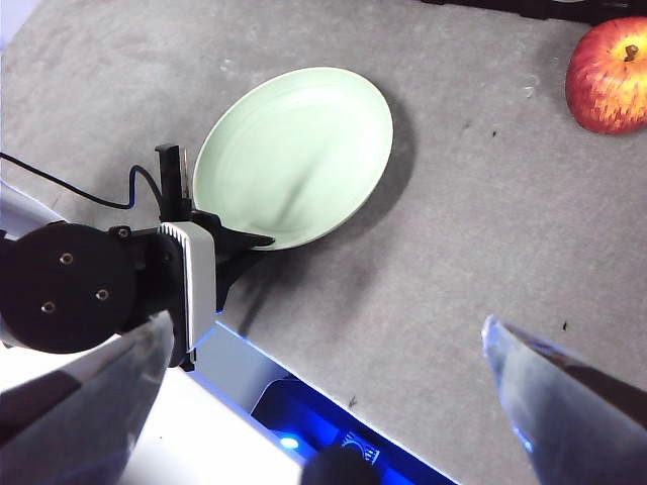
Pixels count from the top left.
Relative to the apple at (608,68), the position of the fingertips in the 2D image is lower.
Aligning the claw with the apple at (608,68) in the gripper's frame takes 184mm right and 70mm up.
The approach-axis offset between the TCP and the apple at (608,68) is 208mm.
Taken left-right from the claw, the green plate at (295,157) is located 35mm left.
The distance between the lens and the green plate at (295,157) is 450mm.
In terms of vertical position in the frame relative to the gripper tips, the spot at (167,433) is further down.
